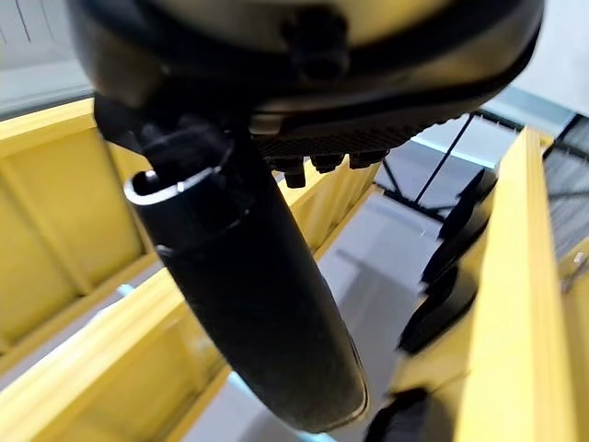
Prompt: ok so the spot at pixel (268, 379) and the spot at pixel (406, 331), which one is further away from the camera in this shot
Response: The spot at pixel (406, 331) is further away.

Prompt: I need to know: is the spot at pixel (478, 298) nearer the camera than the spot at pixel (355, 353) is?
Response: No

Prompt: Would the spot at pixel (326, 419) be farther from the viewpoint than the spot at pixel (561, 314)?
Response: No

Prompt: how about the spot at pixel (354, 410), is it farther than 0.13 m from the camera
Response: No

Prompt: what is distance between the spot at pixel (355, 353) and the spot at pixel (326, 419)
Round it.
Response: About 0.02 m, straight-line.

